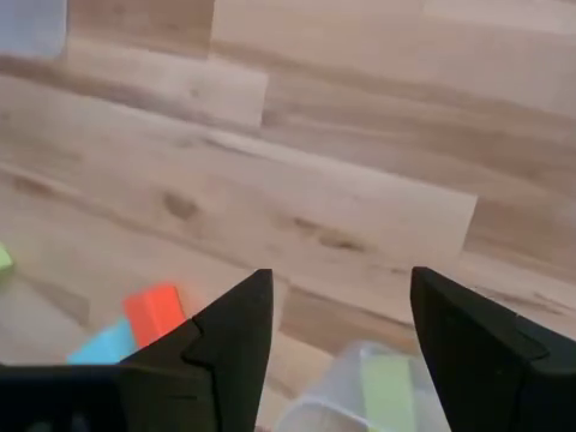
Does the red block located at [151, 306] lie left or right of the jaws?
left
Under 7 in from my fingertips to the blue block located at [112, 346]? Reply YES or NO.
NO
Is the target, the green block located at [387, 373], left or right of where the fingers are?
right
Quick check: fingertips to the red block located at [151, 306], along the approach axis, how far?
15.6 cm
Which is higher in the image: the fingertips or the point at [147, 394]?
the fingertips
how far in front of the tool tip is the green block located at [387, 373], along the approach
10.8 cm
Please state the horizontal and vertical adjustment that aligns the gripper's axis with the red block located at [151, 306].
left: 13.1 cm; down: 11.1 cm
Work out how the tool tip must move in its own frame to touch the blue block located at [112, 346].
left: 17.5 cm; down: 15.6 cm; forward: 16.5 cm
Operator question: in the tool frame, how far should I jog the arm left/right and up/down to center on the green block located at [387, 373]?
right: 4.0 cm; down: 13.1 cm
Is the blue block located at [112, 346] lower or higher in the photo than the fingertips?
lower
